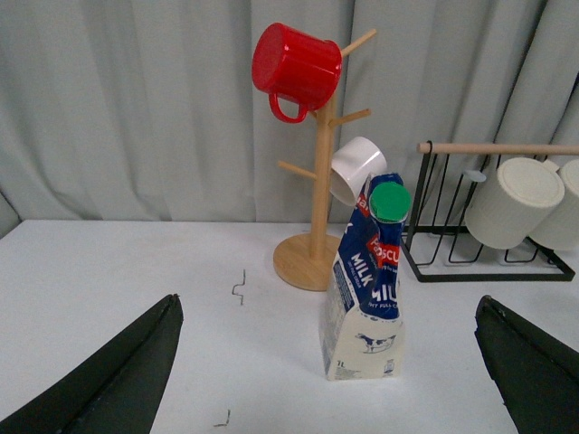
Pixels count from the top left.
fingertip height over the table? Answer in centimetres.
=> 26.3
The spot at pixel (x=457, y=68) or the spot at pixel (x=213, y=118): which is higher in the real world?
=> spot at pixel (x=457, y=68)
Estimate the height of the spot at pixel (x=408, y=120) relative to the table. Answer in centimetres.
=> 19.1
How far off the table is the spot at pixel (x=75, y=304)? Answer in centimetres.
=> 0.0
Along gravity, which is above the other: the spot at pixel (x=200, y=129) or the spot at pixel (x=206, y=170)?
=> spot at pixel (x=200, y=129)
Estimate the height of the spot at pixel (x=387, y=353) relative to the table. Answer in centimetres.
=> 4.4
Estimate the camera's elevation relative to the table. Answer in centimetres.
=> 33.5
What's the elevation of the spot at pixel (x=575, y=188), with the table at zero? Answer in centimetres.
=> 15.3
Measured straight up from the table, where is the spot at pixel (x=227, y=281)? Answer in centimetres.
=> 0.0
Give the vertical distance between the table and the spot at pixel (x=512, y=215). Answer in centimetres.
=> 12.2
